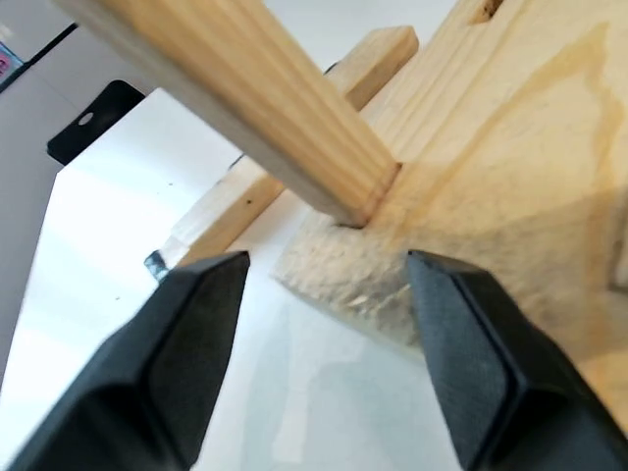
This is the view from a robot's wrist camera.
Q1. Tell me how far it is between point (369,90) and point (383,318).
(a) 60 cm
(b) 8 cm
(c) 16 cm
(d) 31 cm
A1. c

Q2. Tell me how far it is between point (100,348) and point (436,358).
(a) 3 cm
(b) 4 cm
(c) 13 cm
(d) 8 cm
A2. d

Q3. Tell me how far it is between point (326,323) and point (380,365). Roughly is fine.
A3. 3 cm

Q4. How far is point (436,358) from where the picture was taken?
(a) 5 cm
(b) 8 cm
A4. b

